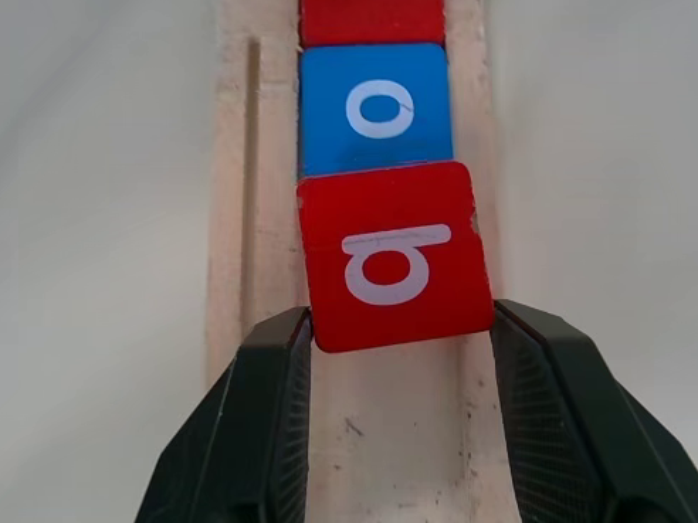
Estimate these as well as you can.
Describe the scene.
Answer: Two dark gripper jaws hold a tilted red tile with a white letter over a light wooden tray. A blue tile with a white letter and part of another red tile are lined up above it. The tray rests on a plain pale surface.
If I'm looking through this camera, how far away is pixel (x=527, y=381)? I need it in inches.
Answer: 3.1
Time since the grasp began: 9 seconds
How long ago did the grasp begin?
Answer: 9 seconds ago
Can you measure pixel (x=461, y=136) to the tray at (x=396, y=503)? I need it in inches.
Answer: 3.1
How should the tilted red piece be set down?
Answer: Straighten it to line up with the wooden channel, then lower it gently before opening the jaws.
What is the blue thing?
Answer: A square tile with a white letter
In this picture, how far from the camera is pixel (x=620, y=458)? I need it in inches.
Answer: 2.3
